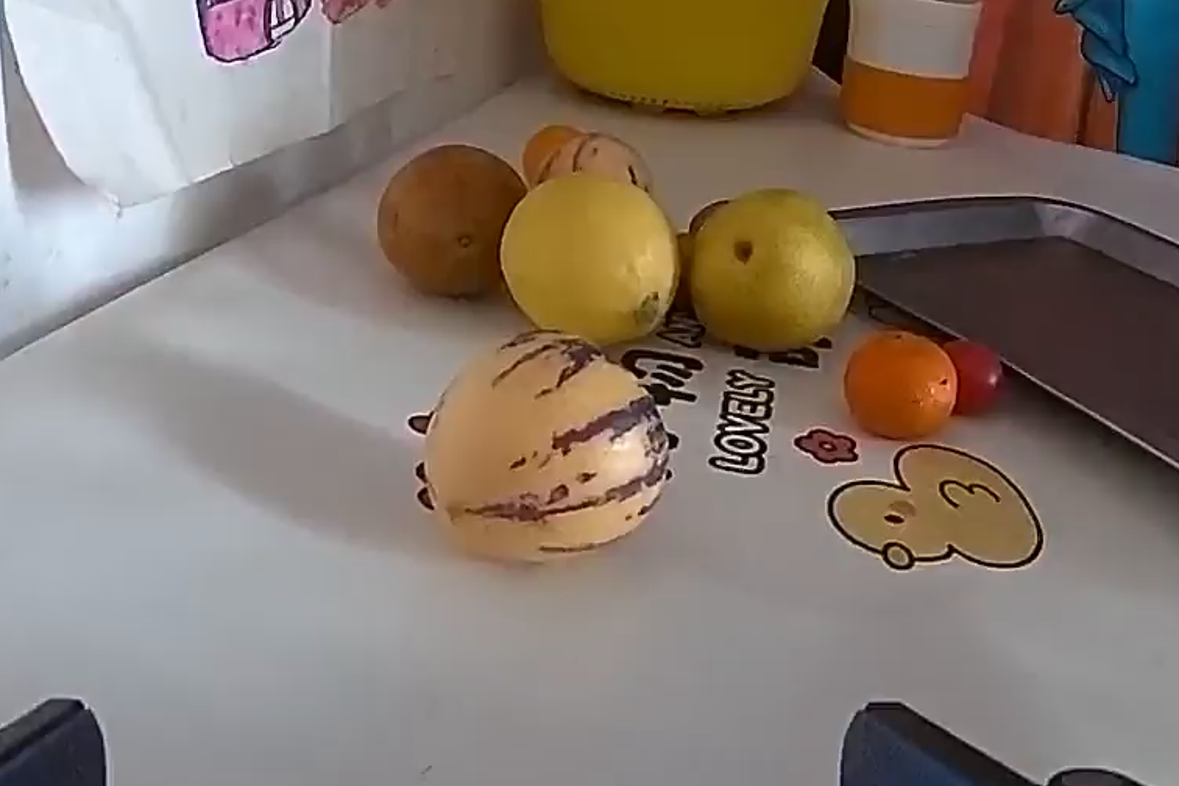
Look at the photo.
### Sweeping across the picture rightward, which of the orange-and-white cup at pixel (909, 56) or the small brown round fruit at pixel (442, 211) gets touched first?
the small brown round fruit

### If I stand where the camera is, which way do I move my hand to go from the orange-and-white cup at pixel (909, 56) to the pale striped melon at pixel (545, 443), left or right?
left

### To stretch a string straight from the camera to one object, which needs the longer string, the small brown round fruit at pixel (442, 211) or the pale striped melon at pixel (545, 443)?
the small brown round fruit

### Which of the yellow bowl at pixel (649, 22) or the pale striped melon at pixel (545, 443) would a compact lightbox more easily hold for photographing?
the pale striped melon

